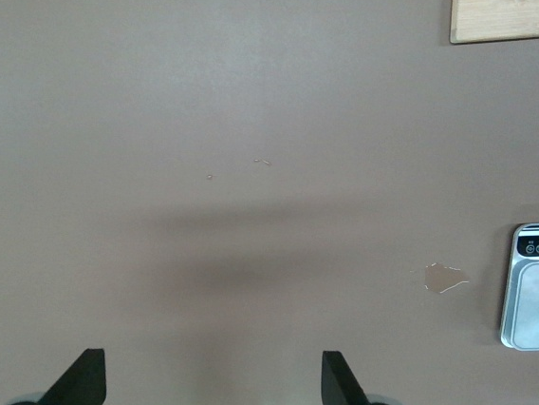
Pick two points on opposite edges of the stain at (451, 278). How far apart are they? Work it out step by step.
Actual span: about 6.8 cm
Edge pixels: (425, 278), (469, 278)
Apparent span = 469 - 425 = 44 px
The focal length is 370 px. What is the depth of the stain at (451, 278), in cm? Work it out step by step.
Distance from the camera = focal length * actual span / apparent span = 370 * 6.8 / 44 = 57.2 cm
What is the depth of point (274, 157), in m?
0.53
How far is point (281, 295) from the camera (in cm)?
58.7
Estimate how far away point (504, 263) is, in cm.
56.4
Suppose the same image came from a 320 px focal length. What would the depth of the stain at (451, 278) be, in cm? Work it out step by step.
Distance from the camera = focal length * actual span / apparent span = 320 * 6.8 / 44 = 49.5 cm
